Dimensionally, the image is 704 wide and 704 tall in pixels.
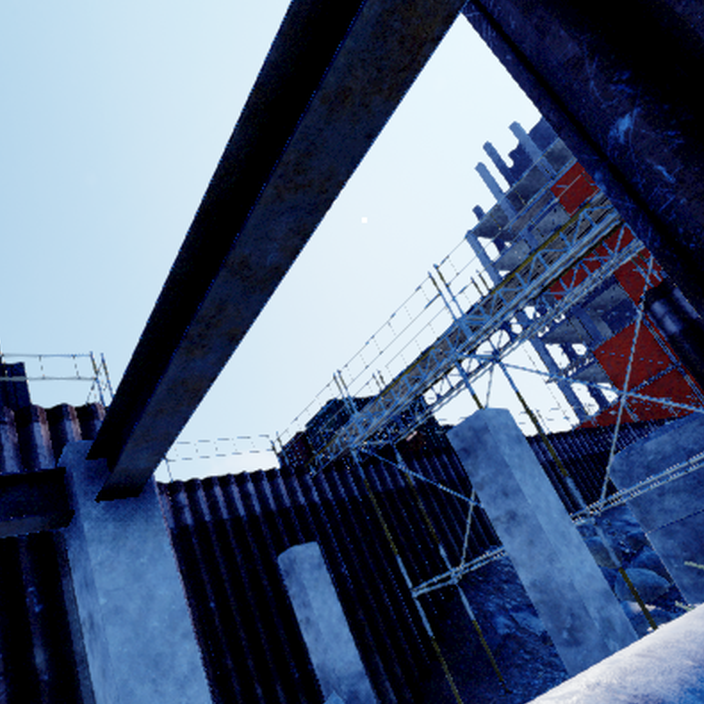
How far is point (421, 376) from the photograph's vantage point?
43.6ft

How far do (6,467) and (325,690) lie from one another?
6653 mm

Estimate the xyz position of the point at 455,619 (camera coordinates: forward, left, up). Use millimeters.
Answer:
(16047, -2893, -7704)

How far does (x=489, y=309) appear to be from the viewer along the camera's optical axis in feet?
41.8

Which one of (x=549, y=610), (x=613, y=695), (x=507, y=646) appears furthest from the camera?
(x=507, y=646)

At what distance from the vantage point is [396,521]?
1746cm

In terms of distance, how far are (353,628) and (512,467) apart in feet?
31.2

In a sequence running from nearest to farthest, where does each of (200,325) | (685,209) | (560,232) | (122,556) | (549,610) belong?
(200,325)
(685,209)
(122,556)
(549,610)
(560,232)

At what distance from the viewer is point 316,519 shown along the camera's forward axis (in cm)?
1574

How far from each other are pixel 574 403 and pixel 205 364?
1849 inches

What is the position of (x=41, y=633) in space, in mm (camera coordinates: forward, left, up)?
(6950, 4261, -3871)

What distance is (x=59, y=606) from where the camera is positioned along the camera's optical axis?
7.31 m

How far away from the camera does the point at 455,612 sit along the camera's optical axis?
53.3 ft

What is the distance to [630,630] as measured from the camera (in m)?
6.46

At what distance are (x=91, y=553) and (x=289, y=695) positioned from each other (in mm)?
10829

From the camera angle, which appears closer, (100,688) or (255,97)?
(255,97)

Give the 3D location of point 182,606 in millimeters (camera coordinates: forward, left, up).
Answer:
(3835, 1234, -1860)

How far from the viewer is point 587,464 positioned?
1000 inches

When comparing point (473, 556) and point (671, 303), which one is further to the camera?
point (473, 556)

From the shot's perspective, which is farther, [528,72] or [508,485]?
[508,485]

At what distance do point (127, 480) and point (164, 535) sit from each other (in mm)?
577

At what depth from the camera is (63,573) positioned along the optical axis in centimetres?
755

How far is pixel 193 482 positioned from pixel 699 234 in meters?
13.0
